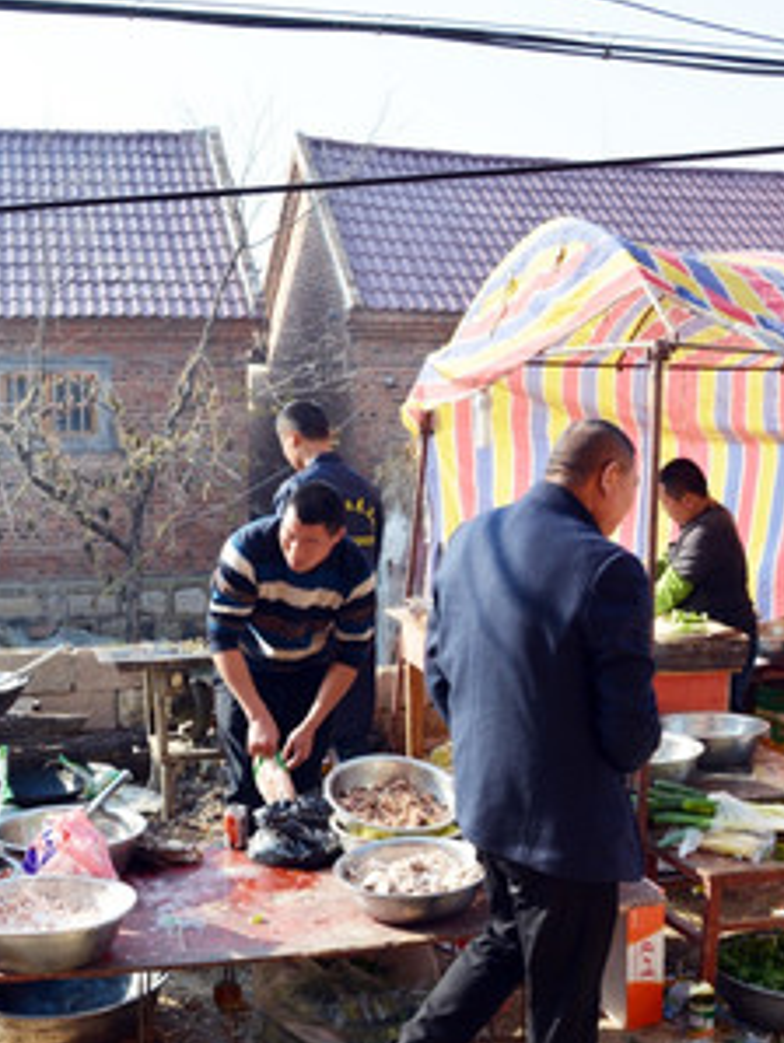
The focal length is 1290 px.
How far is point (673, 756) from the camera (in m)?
5.602
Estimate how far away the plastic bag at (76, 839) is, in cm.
414.1
